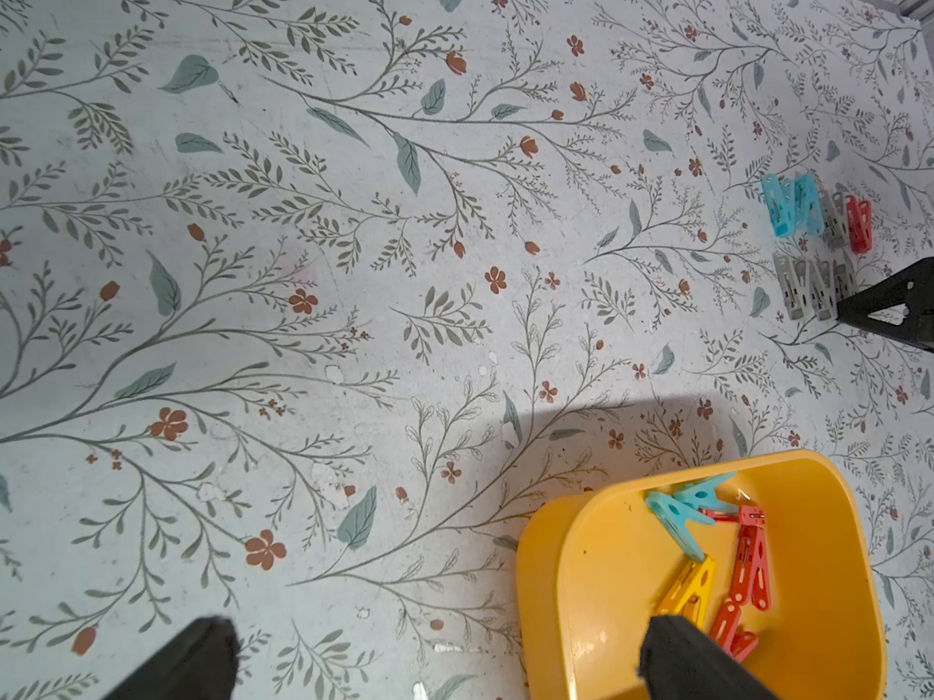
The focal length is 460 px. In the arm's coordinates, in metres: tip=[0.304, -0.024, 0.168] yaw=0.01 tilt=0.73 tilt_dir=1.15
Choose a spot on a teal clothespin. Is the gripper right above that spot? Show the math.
Teal clothespin: pixel (671, 512)
Going straight down, the gripper lands at: (350, 533)
Gap right in the picture ≈ 0.220 m
Gap up in the picture ≈ 0.005 m
Picture right, in the arm's axes = (cos(yaw), sin(yaw)) = (cos(0.01), sin(0.01)) = (1.000, 0.010)
Picture up, in the arm's axes = (-sin(yaw), cos(yaw)) = (-0.010, 1.000)
Move = gap right · picture right + gap up · picture up = 0.220 · (1.000, 0.010) + 0.005 · (-0.010, 1.000) = (0.220, 0.007) m
New position = tip + move = (0.304, -0.024) + (0.220, 0.007) = (0.524, -0.017) m
Distance to move = √(0.220² + 0.007²) = 0.220 m
Lined up (within 0.02 m)? 0.220 ≥ 0.02, so no
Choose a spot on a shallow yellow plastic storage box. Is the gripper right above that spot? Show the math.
Shallow yellow plastic storage box: pixel (599, 560)
Going straight down, the gripper lands at: (350, 533)
Gap right in the picture ≈ 0.160 m
Gap up in the picture ≈ -0.023 m
Picture right, in the arm's axes = (cos(yaw), sin(yaw)) = (cos(0.01), sin(0.01)) = (1.000, 0.010)
Picture up, in the arm's axes = (-sin(yaw), cos(yaw)) = (-0.010, 1.000)
Move = gap right · picture right + gap up · picture up = 0.160 · (1.000, 0.010) + (-0.023) · (-0.010, 1.000) = (0.160, -0.021) m
New position = tip + move = (0.304, -0.024) + (0.160, -0.021) = (0.464, -0.045) m
Distance to move = √(0.160² + (-0.021)²) = 0.161 m
Lined up (within 0.02 m)? 0.161 ≥ 0.02, so no
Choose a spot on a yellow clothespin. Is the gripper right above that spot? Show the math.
Yellow clothespin: pixel (685, 600)
Going straight down, the gripper lands at: (350, 533)
Gap right in the picture ≈ 0.225 m
Gap up in the picture ≈ -0.050 m
Picture right, in the arm's axes = (cos(yaw), sin(yaw)) = (cos(0.01), sin(0.01)) = (1.000, 0.010)
Picture up, in the arm's axes = (-sin(yaw), cos(yaw)) = (-0.010, 1.000)
Move = gap right · picture right + gap up · picture up = 0.225 · (1.000, 0.010) + (-0.050) · (-0.010, 1.000) = (0.226, -0.048) m
New position = tip + move = (0.304, -0.024) + (0.226, -0.048) = (0.530, -0.072) m
Distance to move = √(0.226² + (-0.048)²) = 0.231 m
Lined up (within 0.02 m)? 0.231 ≥ 0.02, so no
